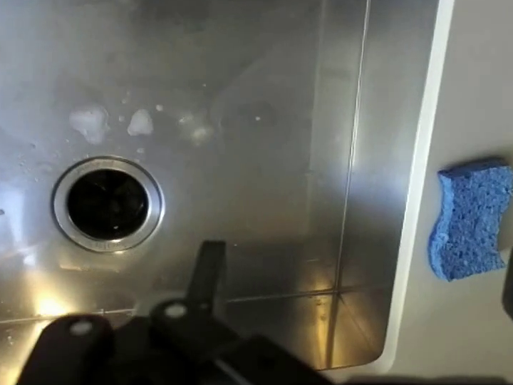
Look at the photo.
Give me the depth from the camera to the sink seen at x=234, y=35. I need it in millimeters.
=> Approximately 539 mm
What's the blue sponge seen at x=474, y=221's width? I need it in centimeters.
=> Approximately 5.8 cm
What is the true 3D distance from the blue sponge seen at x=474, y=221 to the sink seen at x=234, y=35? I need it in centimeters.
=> Approximately 29.8 cm
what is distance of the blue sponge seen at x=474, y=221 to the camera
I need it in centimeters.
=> Approximately 45.1 cm
